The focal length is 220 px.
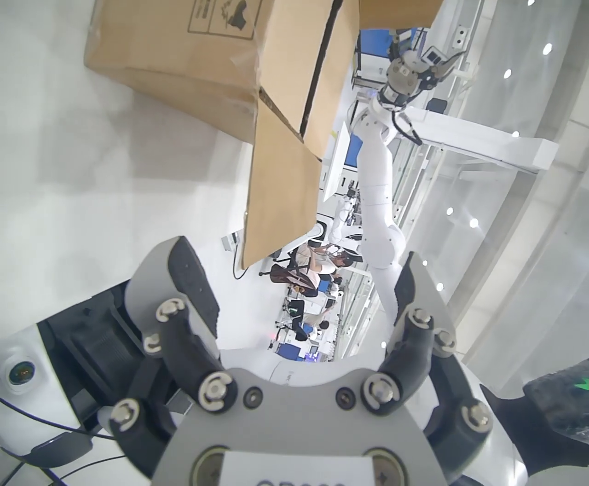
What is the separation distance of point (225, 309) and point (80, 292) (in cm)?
214.4

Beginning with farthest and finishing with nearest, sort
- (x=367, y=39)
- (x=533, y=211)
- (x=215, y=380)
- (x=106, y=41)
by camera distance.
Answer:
(x=533, y=211), (x=367, y=39), (x=106, y=41), (x=215, y=380)

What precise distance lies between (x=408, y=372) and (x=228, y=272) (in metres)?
2.09

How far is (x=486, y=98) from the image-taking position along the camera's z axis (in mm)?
4794

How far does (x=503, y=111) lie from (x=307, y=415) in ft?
23.10

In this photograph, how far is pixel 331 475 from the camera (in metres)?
0.04

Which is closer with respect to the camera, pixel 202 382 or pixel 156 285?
pixel 202 382

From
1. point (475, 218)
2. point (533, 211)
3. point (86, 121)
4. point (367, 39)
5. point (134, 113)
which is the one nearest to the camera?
point (86, 121)

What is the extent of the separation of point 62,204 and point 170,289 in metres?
0.20

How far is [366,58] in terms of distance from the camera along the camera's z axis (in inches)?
157.85

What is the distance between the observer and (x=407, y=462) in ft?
0.15

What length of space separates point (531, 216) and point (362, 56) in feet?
15.44

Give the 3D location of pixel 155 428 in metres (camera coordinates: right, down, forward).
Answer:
(-0.046, 0.059, 0.065)

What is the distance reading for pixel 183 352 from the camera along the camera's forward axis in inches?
2.63

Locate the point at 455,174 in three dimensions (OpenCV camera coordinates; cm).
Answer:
(437.9, -193.1, 606.2)

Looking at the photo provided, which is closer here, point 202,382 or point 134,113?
point 202,382

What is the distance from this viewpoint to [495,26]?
4259 mm

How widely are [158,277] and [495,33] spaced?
7.82 meters

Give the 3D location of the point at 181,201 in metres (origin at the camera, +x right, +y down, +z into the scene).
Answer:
(-0.180, -0.063, 0.328)

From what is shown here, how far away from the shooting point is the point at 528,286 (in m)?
4.45

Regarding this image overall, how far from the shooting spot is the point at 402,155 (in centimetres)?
669.3

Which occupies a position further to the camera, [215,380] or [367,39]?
[367,39]

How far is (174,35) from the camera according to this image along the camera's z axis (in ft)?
0.45
